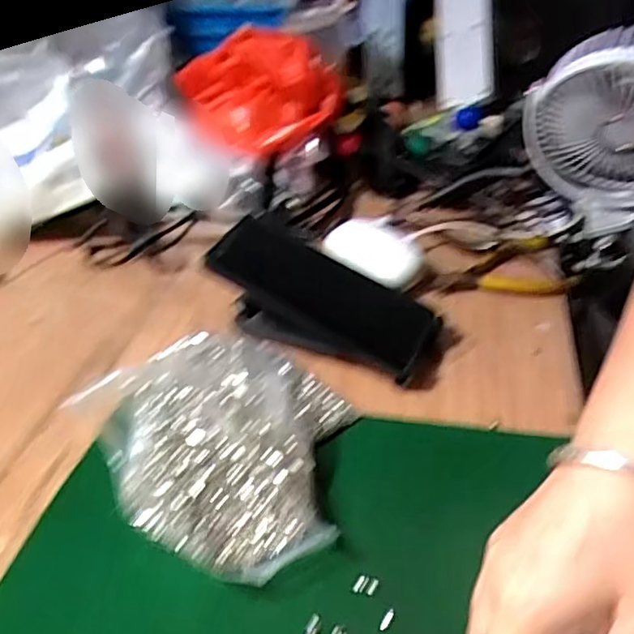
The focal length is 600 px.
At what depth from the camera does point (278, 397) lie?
14.99 inches

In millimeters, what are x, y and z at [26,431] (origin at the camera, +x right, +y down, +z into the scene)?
(-195, 77, 405)

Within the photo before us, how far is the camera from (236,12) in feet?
2.878

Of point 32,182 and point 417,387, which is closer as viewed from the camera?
point 417,387

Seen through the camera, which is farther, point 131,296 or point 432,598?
point 131,296

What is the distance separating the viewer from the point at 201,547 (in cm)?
31.5

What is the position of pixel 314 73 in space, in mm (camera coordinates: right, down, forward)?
(-2, -241, 596)

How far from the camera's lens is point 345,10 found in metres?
0.790

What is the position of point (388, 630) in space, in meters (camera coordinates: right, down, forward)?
(0.034, 0.149, 0.286)

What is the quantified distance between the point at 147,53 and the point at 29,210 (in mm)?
214

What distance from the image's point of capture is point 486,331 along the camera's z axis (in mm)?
454

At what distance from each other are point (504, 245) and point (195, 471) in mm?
342

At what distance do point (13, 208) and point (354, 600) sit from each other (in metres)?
0.485

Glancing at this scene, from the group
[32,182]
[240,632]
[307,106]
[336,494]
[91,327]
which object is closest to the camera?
[240,632]

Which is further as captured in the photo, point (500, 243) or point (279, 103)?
point (279, 103)

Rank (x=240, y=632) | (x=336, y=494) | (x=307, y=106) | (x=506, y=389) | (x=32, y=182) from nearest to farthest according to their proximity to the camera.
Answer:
(x=240, y=632) < (x=336, y=494) < (x=506, y=389) < (x=32, y=182) < (x=307, y=106)

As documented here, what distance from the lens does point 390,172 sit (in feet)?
2.079

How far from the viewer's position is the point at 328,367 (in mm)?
436

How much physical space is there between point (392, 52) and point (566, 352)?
0.688 metres

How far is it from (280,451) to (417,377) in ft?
0.390

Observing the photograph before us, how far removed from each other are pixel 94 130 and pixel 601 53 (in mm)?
449

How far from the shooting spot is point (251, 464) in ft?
1.132

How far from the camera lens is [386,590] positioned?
0.300m
